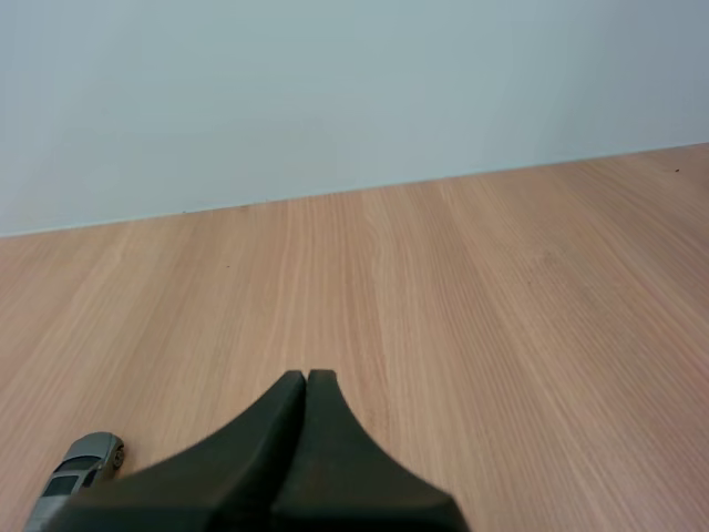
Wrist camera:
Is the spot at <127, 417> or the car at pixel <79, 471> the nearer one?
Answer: the car at pixel <79, 471>
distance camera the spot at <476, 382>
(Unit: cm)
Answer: roughly 25.5 cm
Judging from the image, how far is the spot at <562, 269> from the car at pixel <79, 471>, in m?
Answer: roughly 0.336 m
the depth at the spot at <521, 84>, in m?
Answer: roughly 0.424 m
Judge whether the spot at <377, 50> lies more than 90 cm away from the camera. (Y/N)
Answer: N
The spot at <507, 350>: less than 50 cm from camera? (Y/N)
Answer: Y
